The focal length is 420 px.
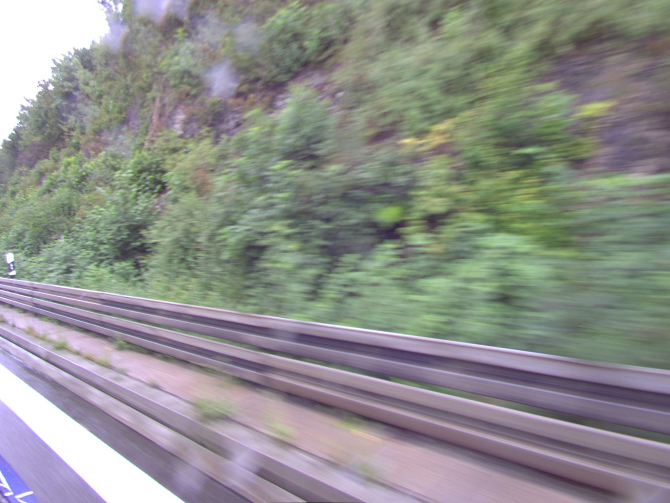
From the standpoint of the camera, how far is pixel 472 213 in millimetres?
5033

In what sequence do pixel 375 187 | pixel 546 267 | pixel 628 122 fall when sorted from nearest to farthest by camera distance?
pixel 546 267 < pixel 628 122 < pixel 375 187

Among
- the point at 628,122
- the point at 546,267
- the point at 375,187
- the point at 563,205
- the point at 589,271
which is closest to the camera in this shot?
the point at 546,267

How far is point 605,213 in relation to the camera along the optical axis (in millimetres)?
4495

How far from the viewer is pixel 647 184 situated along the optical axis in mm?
4615

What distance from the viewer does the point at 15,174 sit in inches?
1953

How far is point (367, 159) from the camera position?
6150 millimetres

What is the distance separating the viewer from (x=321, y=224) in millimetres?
6163

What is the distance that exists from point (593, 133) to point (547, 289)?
7.90 ft

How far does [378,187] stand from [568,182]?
2518 millimetres

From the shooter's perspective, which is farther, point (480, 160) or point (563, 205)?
point (480, 160)

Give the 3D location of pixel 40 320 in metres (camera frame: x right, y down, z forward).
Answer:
(-6.13, 1.39, 8.49)

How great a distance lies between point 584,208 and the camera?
4611 mm

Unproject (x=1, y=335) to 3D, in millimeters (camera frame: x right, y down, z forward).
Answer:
(-6280, 1543, 7669)

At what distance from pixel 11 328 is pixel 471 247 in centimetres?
865

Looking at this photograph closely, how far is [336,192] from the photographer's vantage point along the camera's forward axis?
6.21 meters

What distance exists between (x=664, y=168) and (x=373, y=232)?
350 cm

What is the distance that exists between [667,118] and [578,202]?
156 cm

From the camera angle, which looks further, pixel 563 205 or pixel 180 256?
pixel 180 256

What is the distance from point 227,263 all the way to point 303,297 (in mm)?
2499

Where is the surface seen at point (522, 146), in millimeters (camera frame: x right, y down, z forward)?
(2634, -1433, 5959)

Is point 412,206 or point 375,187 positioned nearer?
point 412,206

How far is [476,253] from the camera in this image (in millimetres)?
5224
